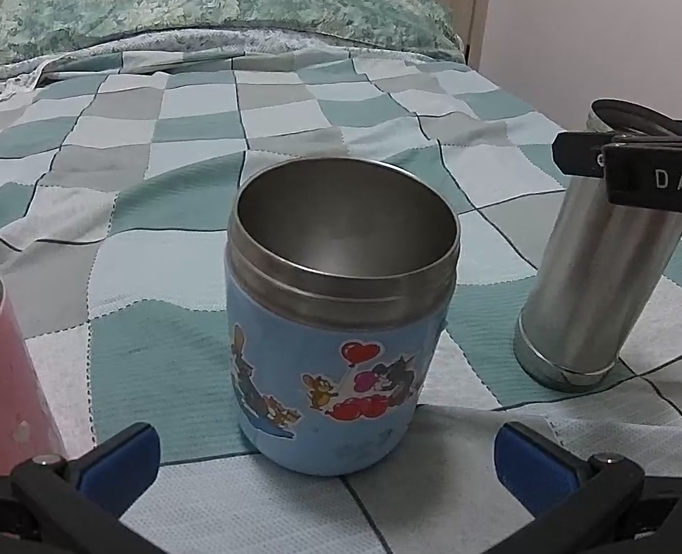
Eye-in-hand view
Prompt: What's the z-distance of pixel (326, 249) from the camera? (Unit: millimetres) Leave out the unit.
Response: 213

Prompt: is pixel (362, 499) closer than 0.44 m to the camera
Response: yes

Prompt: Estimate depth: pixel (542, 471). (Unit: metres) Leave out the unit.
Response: 0.110

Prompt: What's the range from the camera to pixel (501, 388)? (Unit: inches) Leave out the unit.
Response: 10.4

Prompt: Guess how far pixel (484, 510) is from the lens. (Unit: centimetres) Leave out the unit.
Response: 20.2

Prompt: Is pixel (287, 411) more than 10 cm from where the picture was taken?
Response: yes

